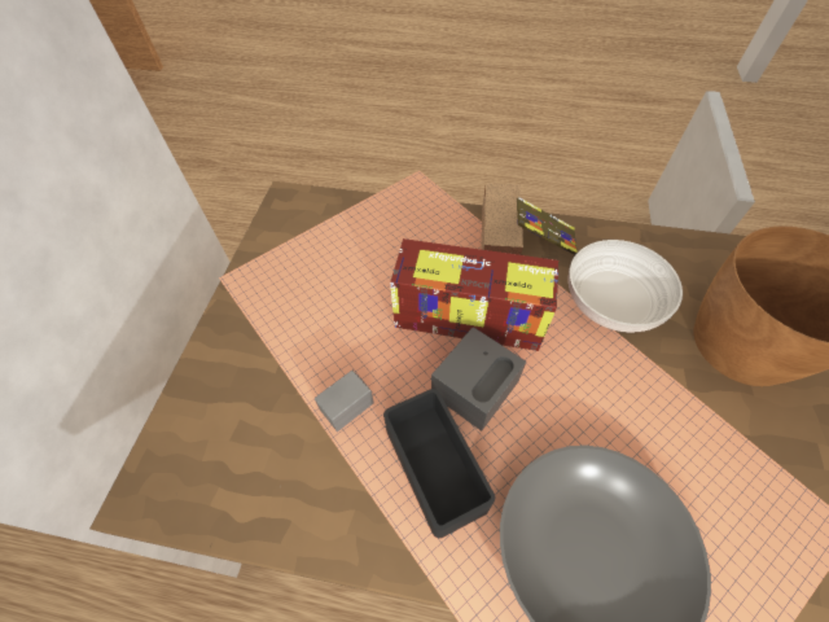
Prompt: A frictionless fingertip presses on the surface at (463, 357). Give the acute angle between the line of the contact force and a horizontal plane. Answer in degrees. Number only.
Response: 90

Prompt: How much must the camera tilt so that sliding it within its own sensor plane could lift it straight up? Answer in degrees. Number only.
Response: 56

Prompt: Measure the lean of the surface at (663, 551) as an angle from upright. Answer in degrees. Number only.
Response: 57

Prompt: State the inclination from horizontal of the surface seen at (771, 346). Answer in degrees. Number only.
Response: 86

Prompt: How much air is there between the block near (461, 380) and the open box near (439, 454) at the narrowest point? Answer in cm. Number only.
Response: 0.9

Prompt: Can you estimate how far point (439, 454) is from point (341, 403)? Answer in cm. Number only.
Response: 11.2

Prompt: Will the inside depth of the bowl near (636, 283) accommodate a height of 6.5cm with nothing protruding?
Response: no

